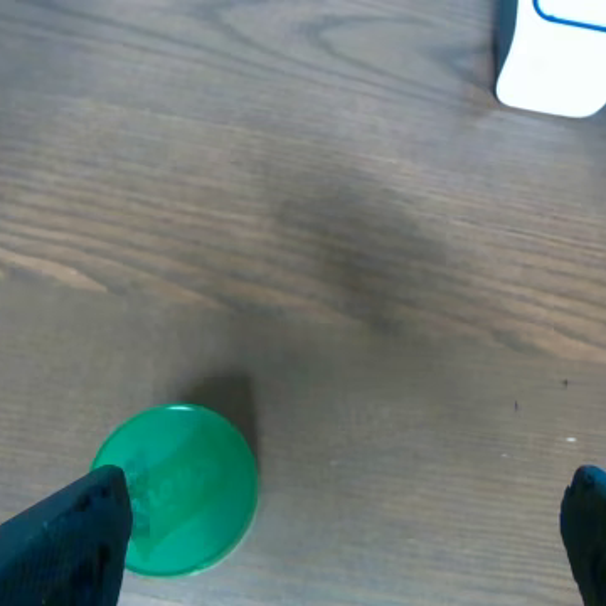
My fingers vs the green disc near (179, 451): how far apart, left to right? 6cm to the left
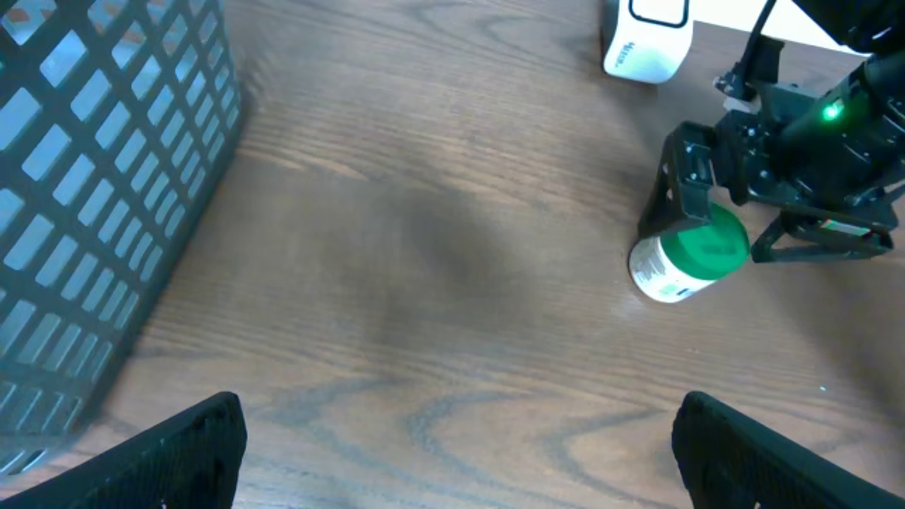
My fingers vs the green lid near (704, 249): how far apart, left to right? 19cm to the right
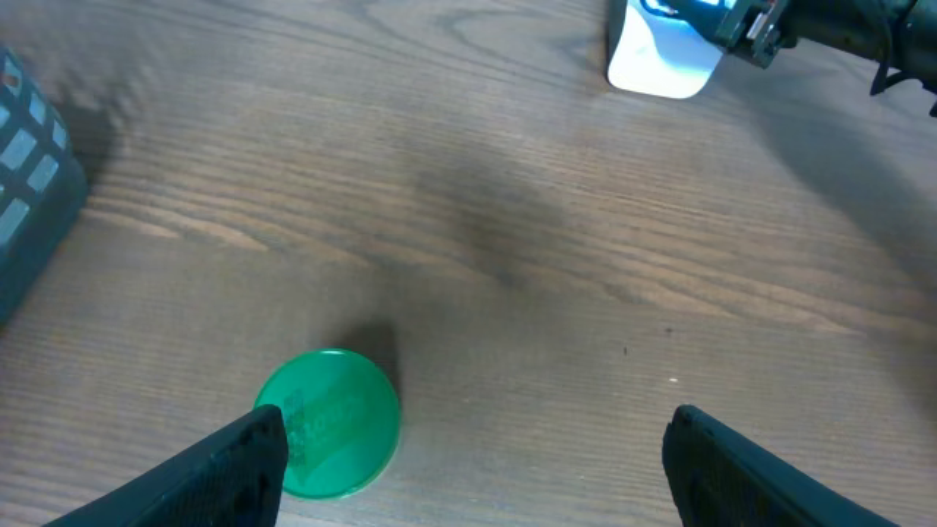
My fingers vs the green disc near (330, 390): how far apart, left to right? 6cm to the left
